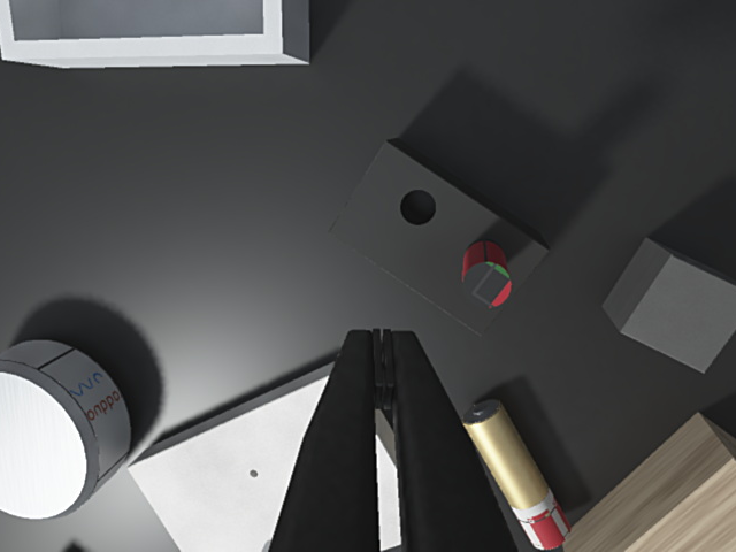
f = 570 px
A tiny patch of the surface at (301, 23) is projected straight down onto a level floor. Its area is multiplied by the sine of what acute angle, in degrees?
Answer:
0°
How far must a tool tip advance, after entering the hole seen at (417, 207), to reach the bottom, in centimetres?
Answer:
2.1 cm
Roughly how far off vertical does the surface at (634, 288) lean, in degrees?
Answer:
0°
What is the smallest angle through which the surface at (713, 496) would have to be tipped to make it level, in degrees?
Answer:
0°
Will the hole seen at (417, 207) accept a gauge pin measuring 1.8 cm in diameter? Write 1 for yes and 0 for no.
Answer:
0
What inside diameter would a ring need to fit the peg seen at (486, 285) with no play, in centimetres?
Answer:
1.4 cm
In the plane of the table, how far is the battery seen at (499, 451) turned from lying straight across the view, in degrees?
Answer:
60°
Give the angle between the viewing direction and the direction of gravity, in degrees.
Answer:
18°
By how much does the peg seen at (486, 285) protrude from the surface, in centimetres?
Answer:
3.6 cm
